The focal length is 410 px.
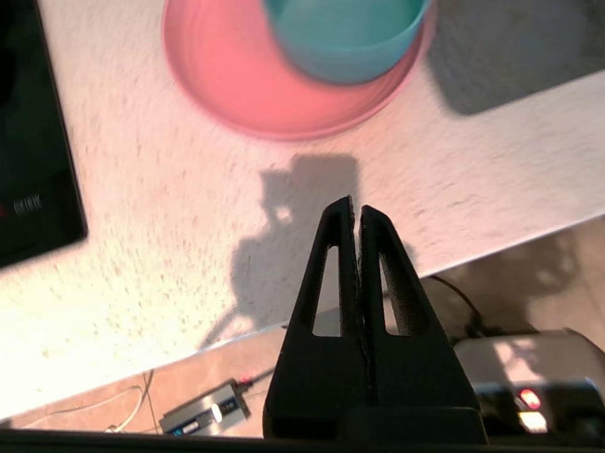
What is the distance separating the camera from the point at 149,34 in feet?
1.110

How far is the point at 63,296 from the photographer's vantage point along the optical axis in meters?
0.307

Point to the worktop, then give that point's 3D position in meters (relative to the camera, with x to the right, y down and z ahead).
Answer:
(161, 207), at (-0.105, -0.014, 0.310)

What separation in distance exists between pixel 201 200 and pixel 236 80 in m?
0.096

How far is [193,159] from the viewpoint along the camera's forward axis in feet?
1.028

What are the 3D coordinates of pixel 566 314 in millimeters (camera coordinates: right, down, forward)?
(647, 215, 967)

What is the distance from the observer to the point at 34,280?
312 mm

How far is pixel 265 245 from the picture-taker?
0.964ft

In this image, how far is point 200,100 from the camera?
0.296 meters

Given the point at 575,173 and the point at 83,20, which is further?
the point at 83,20

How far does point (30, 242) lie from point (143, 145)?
0.112 m

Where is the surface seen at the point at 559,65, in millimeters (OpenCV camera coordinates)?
(187, -117, 289)

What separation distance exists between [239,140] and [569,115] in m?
0.237

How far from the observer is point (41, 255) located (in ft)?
1.027

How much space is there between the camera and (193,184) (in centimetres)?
31.0

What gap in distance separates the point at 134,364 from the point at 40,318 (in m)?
0.083
